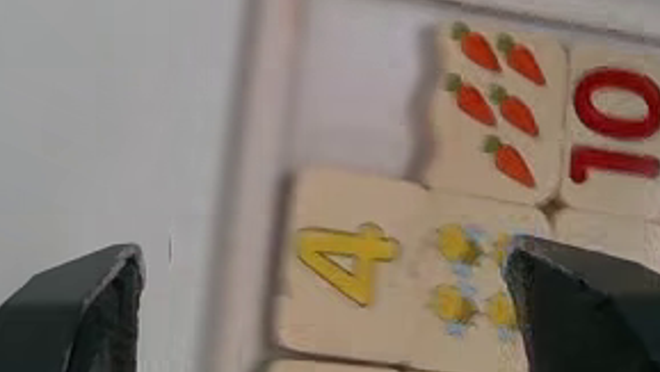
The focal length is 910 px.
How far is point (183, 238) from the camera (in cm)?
17.5
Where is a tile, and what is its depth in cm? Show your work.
Pixel: (631, 96)
Opposite edges: (620, 212), (632, 53)
Apparent span = sqrt((632 - 620)^2 + (212 - 53)^2) = 159 px
True span: about 3.4 cm
Depth = focal length * true span / apparent span = 910 * 3.4 / 159 = 19.5 cm
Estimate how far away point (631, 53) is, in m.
0.192
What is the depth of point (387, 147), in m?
0.182
